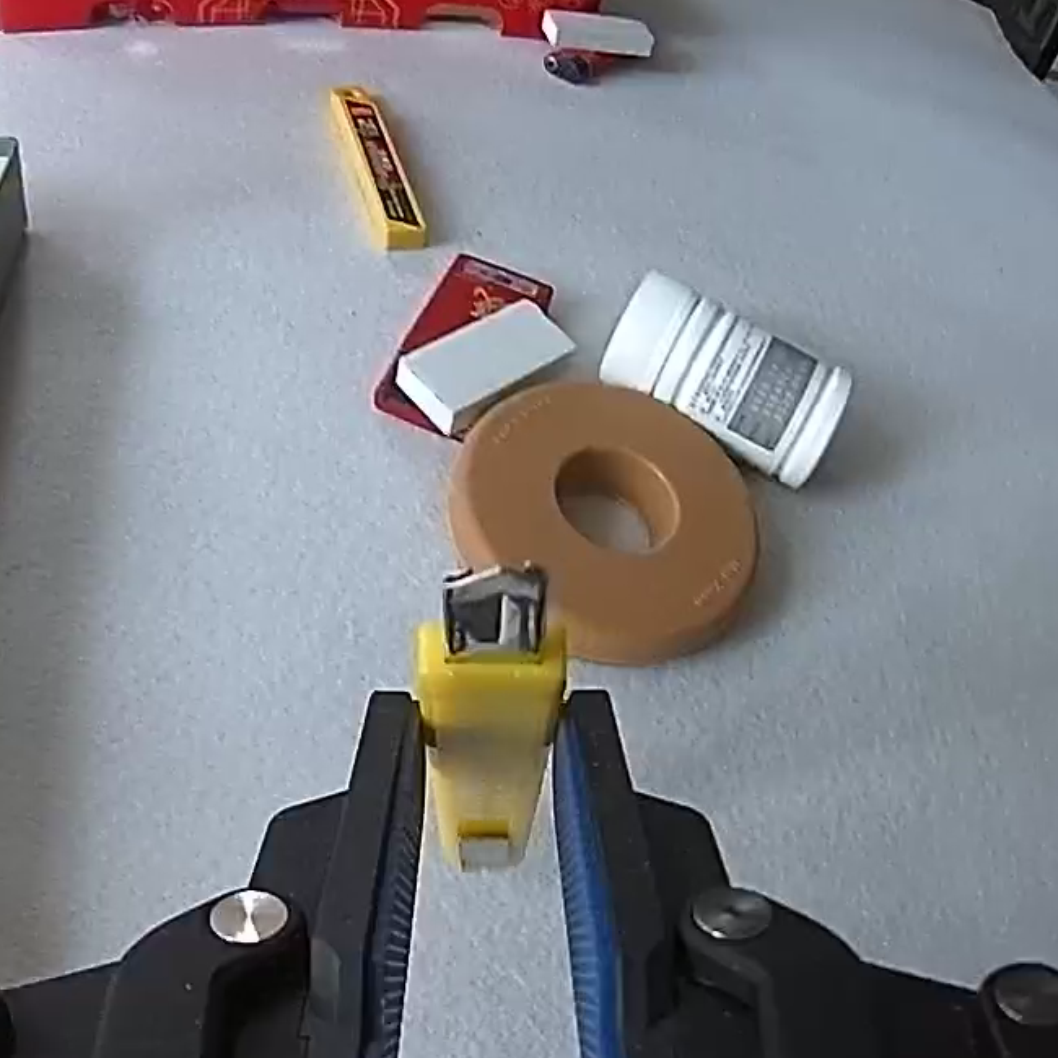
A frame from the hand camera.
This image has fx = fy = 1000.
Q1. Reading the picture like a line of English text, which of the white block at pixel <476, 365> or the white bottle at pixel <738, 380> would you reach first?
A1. the white block

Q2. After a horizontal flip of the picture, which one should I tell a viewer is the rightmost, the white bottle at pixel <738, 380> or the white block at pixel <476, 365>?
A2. the white block

